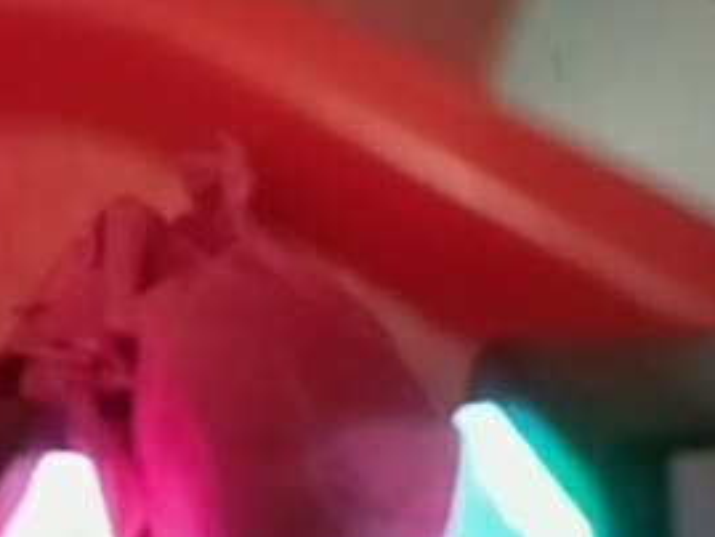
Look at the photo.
Of the two, the spot at pixel (x=469, y=158) and the spot at pixel (x=641, y=1), which one is farther back? -> the spot at pixel (x=641, y=1)
Is the spot at pixel (x=498, y=134) more in the foreground than the spot at pixel (x=538, y=78)? -> yes
In terms of distance to the camera, which is greater: the spot at pixel (x=633, y=229) or the spot at pixel (x=679, y=155)? -> the spot at pixel (x=679, y=155)
Estimate depth: the spot at pixel (x=51, y=203). -> 3.6 inches
How far is it from the spot at pixel (x=538, y=78) over to the spot at pixel (x=498, y=134)? -> 0.9 inches
